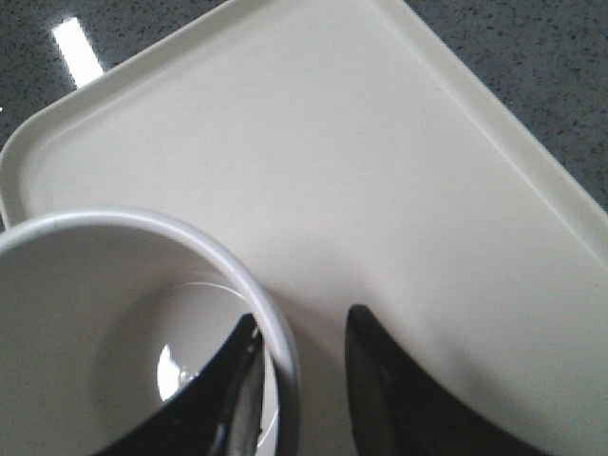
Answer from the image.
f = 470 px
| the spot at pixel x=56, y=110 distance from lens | 25 centimetres |
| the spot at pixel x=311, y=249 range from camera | 21 centimetres |
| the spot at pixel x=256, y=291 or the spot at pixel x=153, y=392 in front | The spot at pixel x=256, y=291 |
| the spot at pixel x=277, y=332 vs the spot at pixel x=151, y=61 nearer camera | The spot at pixel x=277, y=332 |
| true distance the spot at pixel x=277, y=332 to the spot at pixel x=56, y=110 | 21 centimetres |
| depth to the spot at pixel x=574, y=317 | 18 centimetres |
